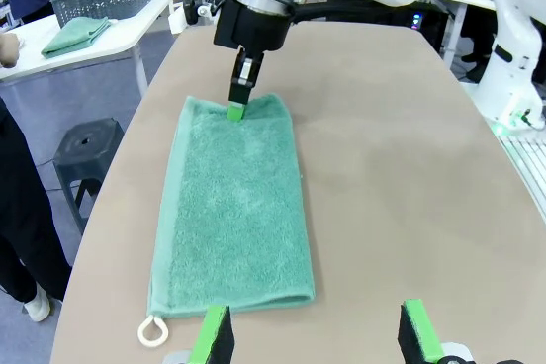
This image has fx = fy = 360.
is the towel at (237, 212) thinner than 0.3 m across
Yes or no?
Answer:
yes
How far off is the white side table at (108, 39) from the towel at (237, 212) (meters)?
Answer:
around 0.775 m
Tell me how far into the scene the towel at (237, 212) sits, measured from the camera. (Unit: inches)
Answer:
around 16.0 in
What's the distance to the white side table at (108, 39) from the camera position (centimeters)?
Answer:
around 78.2 cm
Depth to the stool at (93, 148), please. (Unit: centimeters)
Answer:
around 117.8 cm
